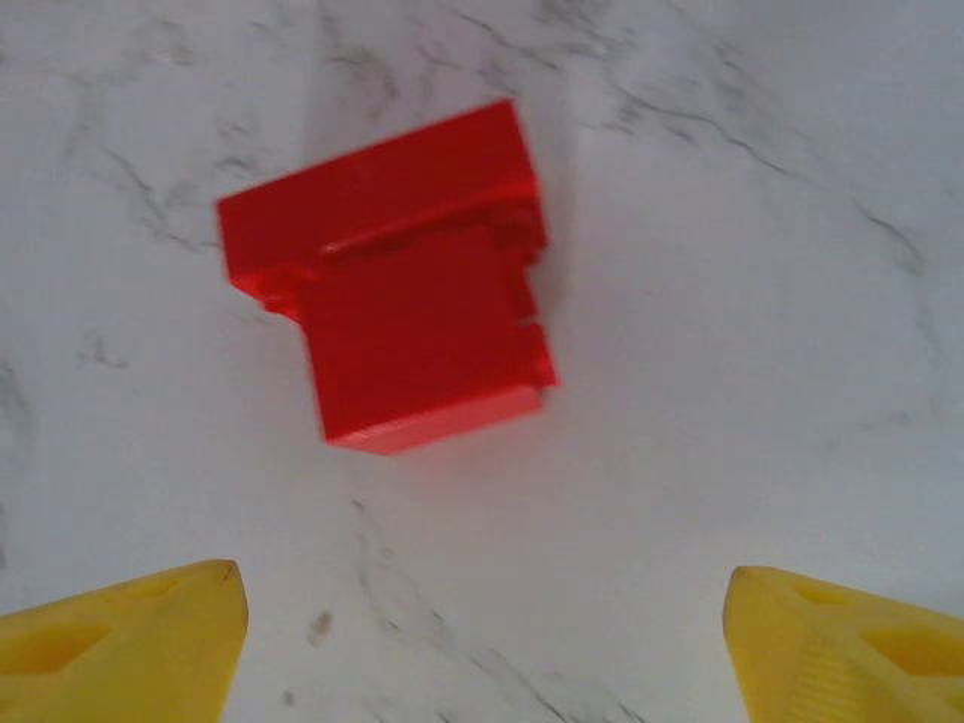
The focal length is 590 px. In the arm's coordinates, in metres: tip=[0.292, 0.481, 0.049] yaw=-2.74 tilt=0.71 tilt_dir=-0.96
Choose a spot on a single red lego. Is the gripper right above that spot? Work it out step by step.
Single red lego: at (399, 286)
Going straight down, the gripper lands at: (514, 578)
Offset right in the image ≈ -0.016 m
Offset up in the image ≈ 0.052 m
Image right, in the arm's axes = (cos(yaw), sin(yaw)) = (cos(-2.74), sin(-2.74)) = (-0.920, -0.391)
Image up, in the arm's axes = (-sin(yaw), cos(yaw)) = (0.391, -0.920)
Move = offset right * image right + offset up * image up = -0.016 * (-0.920, -0.391) + 0.052 * (0.391, -0.920) = (0.035, -0.042) m
New position = tip + move = (0.292, 0.481) + (0.035, -0.042) = (0.327, 0.439) m
Length of the move = sqrt(0.035^2 + (-0.042)^2) = 0.055 m
Lined up (within 0.02 m)? 0.055 >= 0.02, so no
